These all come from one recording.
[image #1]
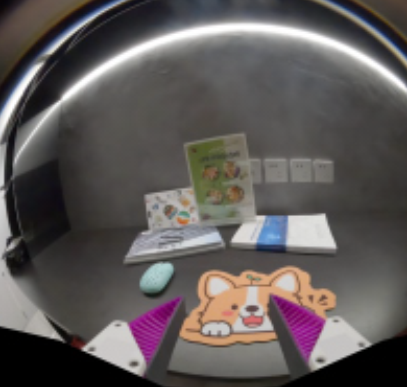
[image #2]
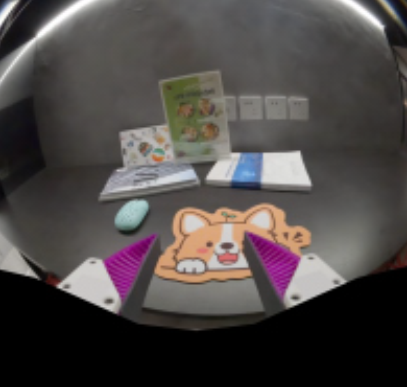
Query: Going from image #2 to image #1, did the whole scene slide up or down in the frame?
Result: Down
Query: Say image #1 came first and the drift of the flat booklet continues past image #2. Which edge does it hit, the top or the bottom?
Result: The top
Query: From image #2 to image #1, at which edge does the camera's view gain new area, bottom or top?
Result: Top
